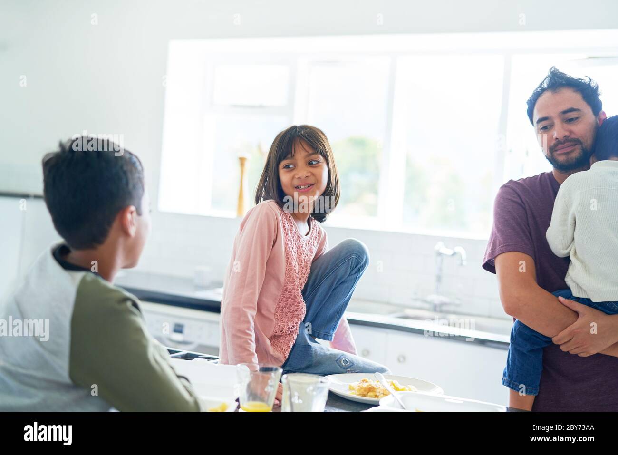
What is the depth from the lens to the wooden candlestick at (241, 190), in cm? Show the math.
Edge pixels: (243, 155), (241, 216)
Real size parallel to the image plane ~ 37.3 cm
Size in pixels = sqrt((243 - 241)**2 + (216 - 155)**2) = 61 px
Focal length ~ 570 px
Distance = focal length * real size / size in pixels = 570 * 37.3 / 61 = 348.5 cm
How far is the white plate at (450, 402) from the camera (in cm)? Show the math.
Edge pixels: (379, 403), (506, 406)
Real size parallel to the image plane ~ 24.9 cm
Size in pixels = sqrt((506 - 379)**2 + (406 - 403)**2) = 127 px
Distance = focal length * real size / size in pixels = 570 * 24.9 / 127 = 111.8 cm
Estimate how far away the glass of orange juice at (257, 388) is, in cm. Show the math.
Edge pixels: (260, 366), (260, 412)
Real size parallel to the image plane ~ 7.4 cm
Size in pixels = 412 - 366 = 46 px
Distance = focal length * real size / size in pixels = 570 * 7.4 / 46 = 91.7 cm
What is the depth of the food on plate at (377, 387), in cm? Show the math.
Edge pixels: (349, 384), (414, 390)
Real size parallel to the image plane ~ 14.2 cm
Size in pixels = sqrt((414 - 349)**2 + (390 - 384)**2) = 65 px
Distance = focal length * real size / size in pixels = 570 * 14.2 / 65 = 124.5 cm
